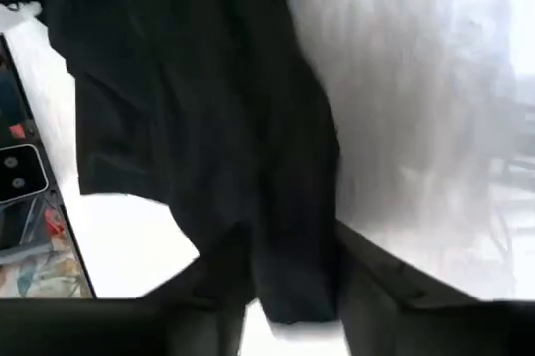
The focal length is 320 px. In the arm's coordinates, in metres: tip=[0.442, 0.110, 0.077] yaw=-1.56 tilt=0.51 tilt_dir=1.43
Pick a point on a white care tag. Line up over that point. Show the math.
White care tag: at (0, 18)
Going straight down, the gripper lands at: (343, 183)
Error right in the picture ≈ -0.225 m
Error up in the picture ≈ 0.091 m
Picture right, in the arm's axes = (cos(yaw), sin(yaw)) = (cos(-1.56), sin(-1.56)) = (0.011, -1.000)
Picture up, in the arm's axes = (-sin(yaw), cos(yaw)) = (1.000, 0.011)
Move = error right · picture right + error up · picture up = -0.225 · (0.011, -1.000) + 0.091 · (1.000, 0.011) = (0.089, 0.226) m
New position = tip + move = (0.442, 0.110) + (0.089, 0.226) = (0.531, 0.336) m
Length of the move = √(0.089² + 0.226²) = 0.243 m
Lined up before moving (within 0.02 m)? 0.243 ≥ 0.02, so no
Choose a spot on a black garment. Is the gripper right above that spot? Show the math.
Black garment: at (207, 135)
Going straight down, the gripper lands at: (343, 183)
Error right in the picture ≈ -0.060 m
Error up in the picture ≈ 0.025 m
Picture right, in the arm's axes = (cos(yaw), sin(yaw)) = (cos(-1.56), sin(-1.56)) = (0.011, -1.000)
Picture up, in the arm's axes = (-sin(yaw), cos(yaw)) = (1.000, 0.011)
Move = error right · picture right + error up · picture up = -0.060 · (0.011, -1.000) + 0.025 · (1.000, 0.011) = (0.024, 0.060) m
New position = tip + move = (0.442, 0.110) + (0.024, 0.060) = (0.466, 0.170) m
Length of the move = √(0.024² + 0.060²) = 0.065 m
Lined up (within 0.02 m)? 0.065 ≥ 0.02, so no
